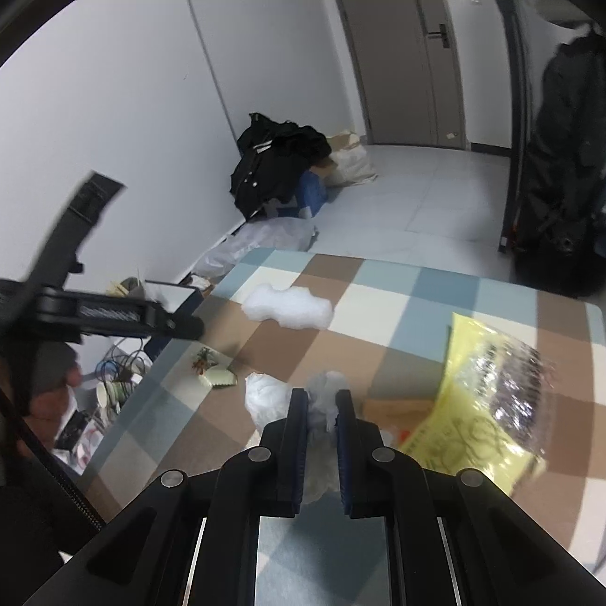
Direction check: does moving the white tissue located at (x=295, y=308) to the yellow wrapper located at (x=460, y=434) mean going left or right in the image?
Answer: right
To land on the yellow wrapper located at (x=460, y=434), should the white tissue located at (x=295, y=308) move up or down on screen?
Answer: down
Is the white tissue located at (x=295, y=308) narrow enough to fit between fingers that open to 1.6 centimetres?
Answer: no
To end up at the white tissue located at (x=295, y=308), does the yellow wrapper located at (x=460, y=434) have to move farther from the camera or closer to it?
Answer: farther
